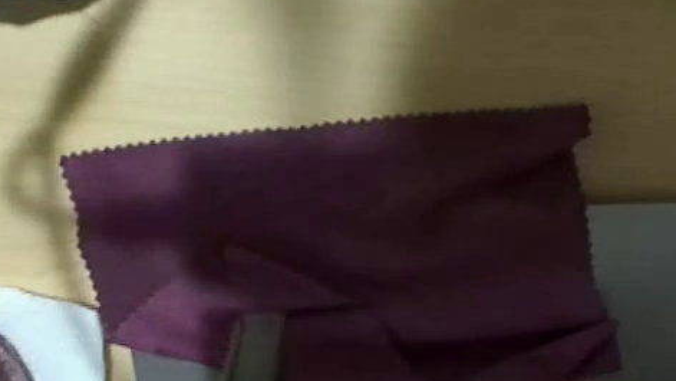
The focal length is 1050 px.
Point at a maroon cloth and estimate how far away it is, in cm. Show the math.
Position in the image: (393, 229)
Endpoints: (101, 314), (591, 264)
Apparent span = √((591 − 101)² + (314 − 264)²) = 493 px
Physical span ≈ 16.6 cm
Depth = focal length × physical span / apparent span = 1050 × 16.6 / 493 = 35.4 cm
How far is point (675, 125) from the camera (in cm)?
32.7
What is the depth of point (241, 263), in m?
0.35
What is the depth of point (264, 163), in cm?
33.9
